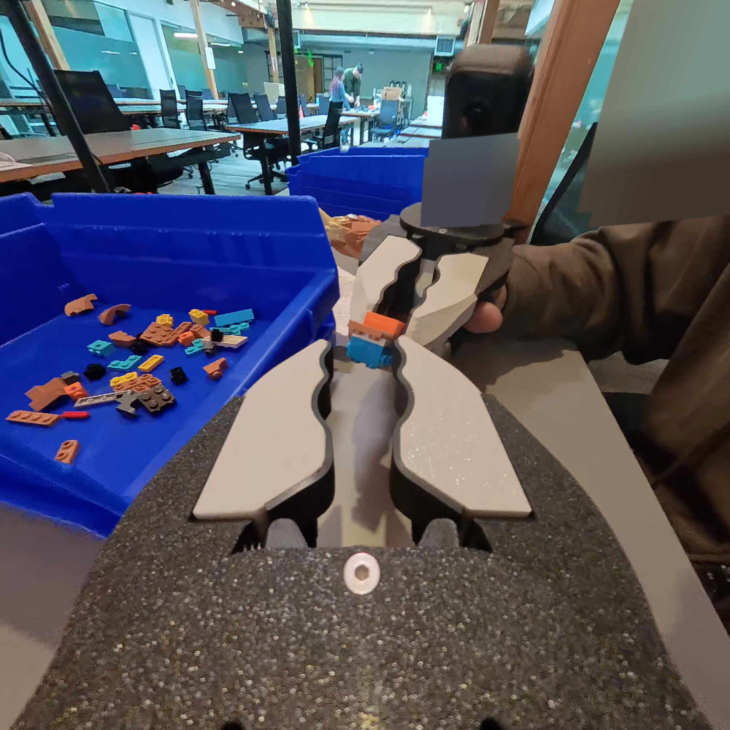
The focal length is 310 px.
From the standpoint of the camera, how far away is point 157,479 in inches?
2.72

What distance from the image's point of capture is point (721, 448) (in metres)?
0.214

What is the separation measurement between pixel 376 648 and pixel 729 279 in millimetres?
350

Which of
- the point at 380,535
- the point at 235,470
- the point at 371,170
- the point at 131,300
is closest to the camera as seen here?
the point at 235,470

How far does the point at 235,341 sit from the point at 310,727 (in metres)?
0.247

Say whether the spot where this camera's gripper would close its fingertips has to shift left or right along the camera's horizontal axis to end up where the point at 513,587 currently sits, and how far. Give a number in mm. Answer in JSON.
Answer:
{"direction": "right", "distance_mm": 24}

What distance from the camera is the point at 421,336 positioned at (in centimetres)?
14.8

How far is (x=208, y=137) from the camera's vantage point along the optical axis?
2265 mm

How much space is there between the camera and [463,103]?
0.170 meters

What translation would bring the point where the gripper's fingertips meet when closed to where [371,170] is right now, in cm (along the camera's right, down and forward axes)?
(1.4, -37.9, 46.9)

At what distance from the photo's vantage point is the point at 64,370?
0.789ft

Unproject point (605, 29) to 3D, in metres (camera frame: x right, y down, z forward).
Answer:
(0.825, -1.150, 1.051)

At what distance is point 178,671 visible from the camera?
0.040m

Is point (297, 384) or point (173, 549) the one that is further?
point (297, 384)

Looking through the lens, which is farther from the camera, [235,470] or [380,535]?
[380,535]

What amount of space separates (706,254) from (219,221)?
0.419 m

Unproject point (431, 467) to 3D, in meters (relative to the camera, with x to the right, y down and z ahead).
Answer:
(0.016, 0.024, 0.072)

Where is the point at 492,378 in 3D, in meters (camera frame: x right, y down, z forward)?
(0.131, 0.013, 0.313)

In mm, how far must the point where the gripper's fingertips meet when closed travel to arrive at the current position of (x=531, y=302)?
252

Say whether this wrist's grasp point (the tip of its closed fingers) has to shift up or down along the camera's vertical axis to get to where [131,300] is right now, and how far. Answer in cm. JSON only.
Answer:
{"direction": "up", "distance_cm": 5.6}

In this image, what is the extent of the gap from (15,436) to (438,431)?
0.860 ft

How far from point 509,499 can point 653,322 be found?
38.9cm

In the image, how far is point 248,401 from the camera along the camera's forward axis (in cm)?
9.2

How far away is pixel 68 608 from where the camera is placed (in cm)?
16.0

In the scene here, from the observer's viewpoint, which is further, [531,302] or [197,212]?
[531,302]

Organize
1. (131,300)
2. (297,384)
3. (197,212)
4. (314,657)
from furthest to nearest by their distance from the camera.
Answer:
(131,300), (197,212), (297,384), (314,657)

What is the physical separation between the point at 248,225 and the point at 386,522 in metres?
0.244
